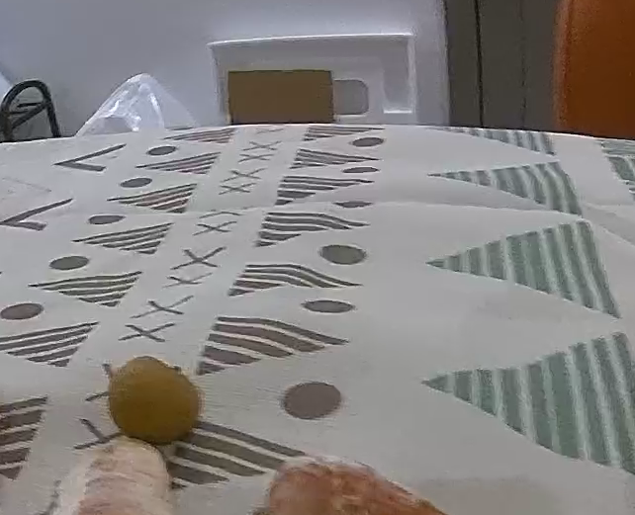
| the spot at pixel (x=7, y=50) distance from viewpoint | 180 centimeters |
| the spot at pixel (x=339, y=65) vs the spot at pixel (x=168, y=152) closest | The spot at pixel (x=168, y=152) |
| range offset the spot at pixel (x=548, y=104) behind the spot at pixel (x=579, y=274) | 130 centimeters |
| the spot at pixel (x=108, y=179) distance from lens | 42 centimeters |
